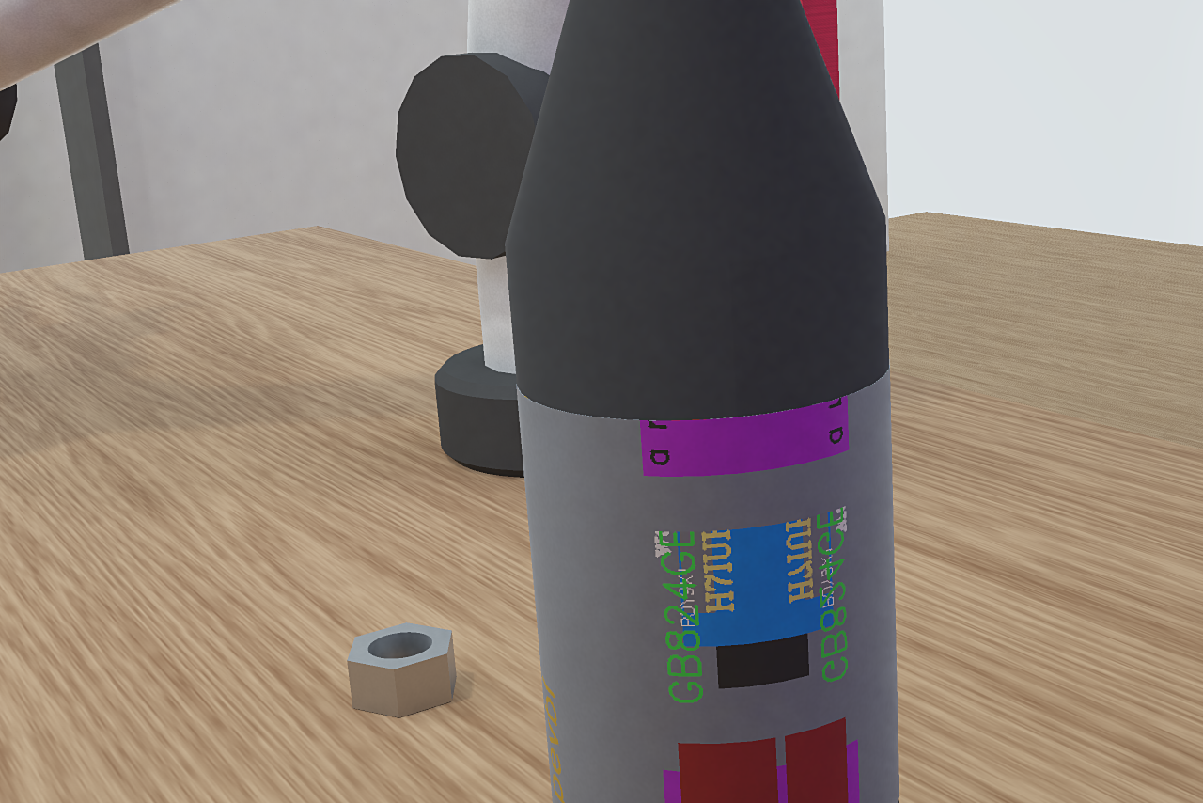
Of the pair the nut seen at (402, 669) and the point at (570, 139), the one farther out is the nut seen at (402, 669).
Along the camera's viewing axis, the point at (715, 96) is 22cm out.
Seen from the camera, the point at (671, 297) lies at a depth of 22cm.
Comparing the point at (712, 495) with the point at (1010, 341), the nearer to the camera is the point at (712, 495).
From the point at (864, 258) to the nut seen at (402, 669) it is 21cm.
